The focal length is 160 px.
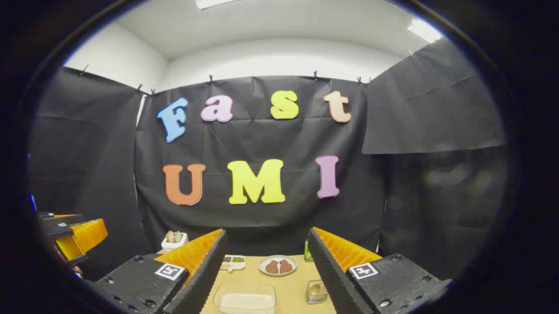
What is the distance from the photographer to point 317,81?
122.9 centimetres

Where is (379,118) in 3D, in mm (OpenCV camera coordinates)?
(773, -343, 1029)

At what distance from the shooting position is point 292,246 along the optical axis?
92.4cm

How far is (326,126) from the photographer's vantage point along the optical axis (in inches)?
43.93

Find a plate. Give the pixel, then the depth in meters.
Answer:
[277, 266], 0.656 meters

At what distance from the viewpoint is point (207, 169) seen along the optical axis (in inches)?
37.27

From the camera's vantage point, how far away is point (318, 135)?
3.583 feet

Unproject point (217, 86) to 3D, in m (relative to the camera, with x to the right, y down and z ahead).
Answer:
(-0.462, -0.631, 1.076)

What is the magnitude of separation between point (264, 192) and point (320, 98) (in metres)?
0.909

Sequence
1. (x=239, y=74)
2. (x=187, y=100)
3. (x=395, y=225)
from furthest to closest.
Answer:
1. (x=239, y=74)
2. (x=187, y=100)
3. (x=395, y=225)

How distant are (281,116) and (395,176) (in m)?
0.948

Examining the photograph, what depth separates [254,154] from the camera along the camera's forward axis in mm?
1032

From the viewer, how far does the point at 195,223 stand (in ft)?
2.771

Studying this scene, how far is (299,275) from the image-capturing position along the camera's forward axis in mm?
577

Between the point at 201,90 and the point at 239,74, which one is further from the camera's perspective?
the point at 239,74

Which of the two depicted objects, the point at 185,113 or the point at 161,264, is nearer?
the point at 161,264

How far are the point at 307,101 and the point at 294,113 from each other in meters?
0.173

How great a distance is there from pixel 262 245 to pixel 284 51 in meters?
2.163
